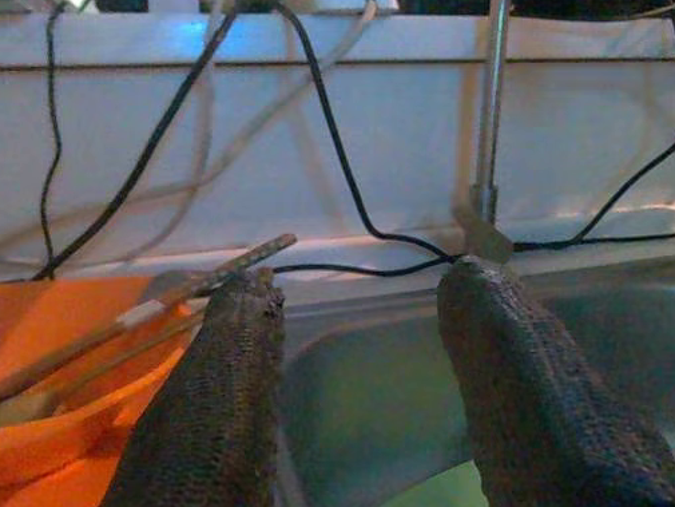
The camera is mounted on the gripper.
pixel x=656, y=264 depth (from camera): 547 millimetres
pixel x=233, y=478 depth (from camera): 61 millimetres
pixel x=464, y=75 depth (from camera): 494 millimetres
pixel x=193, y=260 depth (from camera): 476 millimetres
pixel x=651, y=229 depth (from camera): 624 millimetres
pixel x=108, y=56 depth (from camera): 396 millimetres
